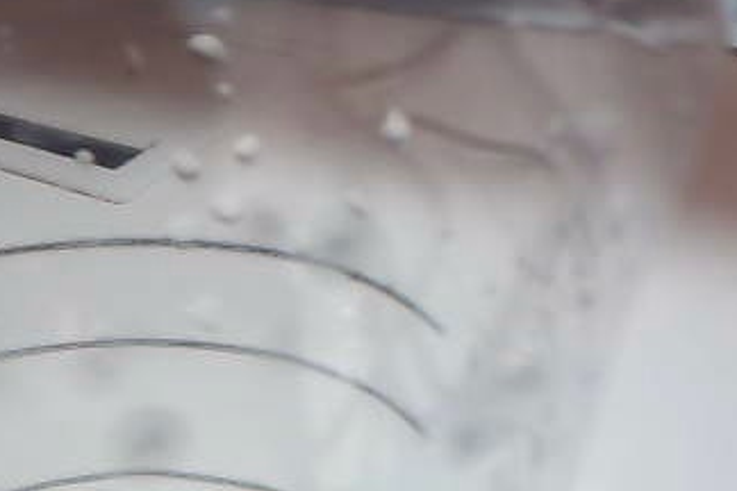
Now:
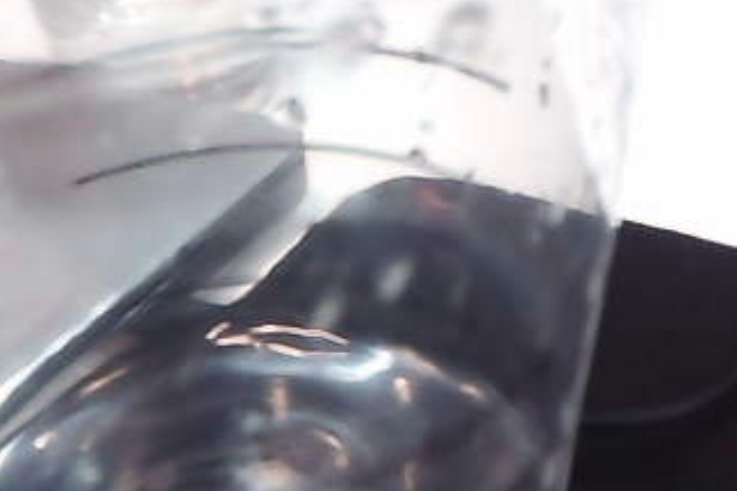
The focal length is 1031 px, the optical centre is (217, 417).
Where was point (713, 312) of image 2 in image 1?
out of view
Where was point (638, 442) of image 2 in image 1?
out of view
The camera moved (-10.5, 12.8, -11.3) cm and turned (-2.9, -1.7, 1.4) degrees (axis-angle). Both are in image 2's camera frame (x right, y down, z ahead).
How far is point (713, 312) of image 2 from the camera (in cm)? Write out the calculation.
In image 1: out of view, so can't triangulate
Depth ~ 19.5 cm
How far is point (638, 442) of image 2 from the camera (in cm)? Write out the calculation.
In image 1: out of view, so can't triangulate
Depth ~ 17.4 cm
